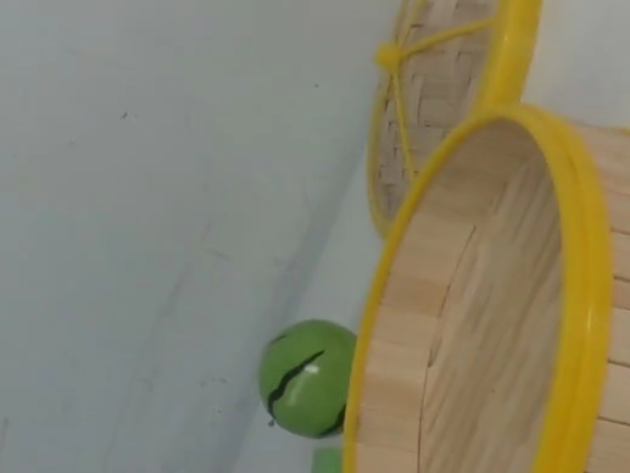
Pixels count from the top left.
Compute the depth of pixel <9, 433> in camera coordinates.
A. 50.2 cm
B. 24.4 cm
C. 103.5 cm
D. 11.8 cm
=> C.
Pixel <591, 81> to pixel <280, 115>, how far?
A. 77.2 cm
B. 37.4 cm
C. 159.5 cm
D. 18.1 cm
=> B.
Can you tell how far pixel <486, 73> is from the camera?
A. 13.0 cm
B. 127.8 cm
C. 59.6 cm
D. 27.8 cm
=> C.
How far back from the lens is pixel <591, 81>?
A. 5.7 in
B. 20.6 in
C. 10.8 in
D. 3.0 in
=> B.
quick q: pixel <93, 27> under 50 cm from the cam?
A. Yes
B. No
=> B.
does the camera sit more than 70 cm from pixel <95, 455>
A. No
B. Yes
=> B.
